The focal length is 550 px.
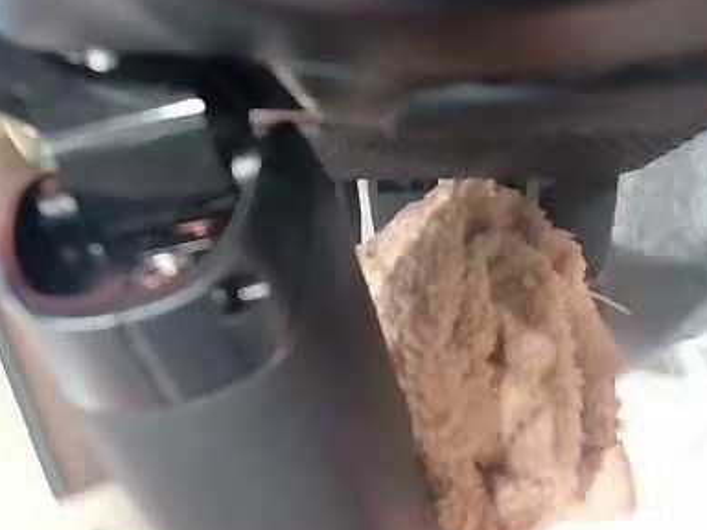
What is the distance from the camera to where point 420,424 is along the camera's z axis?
89 mm

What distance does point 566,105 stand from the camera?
2.25 inches

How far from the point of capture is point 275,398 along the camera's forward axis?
6.2 cm

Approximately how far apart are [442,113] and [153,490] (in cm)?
5.5

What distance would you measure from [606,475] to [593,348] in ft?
0.09

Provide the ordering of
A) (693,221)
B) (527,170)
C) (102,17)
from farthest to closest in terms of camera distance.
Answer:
(693,221), (527,170), (102,17)

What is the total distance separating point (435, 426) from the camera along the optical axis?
8.9 cm

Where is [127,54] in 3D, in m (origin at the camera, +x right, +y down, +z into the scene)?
(-0.020, -0.019, 0.058)

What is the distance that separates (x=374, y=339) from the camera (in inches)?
2.88

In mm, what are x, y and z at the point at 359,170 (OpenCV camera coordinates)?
(1, -16, 98)

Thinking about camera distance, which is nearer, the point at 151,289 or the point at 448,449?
the point at 151,289

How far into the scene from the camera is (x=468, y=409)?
0.09 meters

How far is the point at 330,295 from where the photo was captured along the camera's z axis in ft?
0.21

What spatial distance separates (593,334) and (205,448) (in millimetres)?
71

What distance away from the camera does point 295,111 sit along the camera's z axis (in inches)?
2.58

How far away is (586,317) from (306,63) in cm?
6.8

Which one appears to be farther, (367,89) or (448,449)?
(448,449)
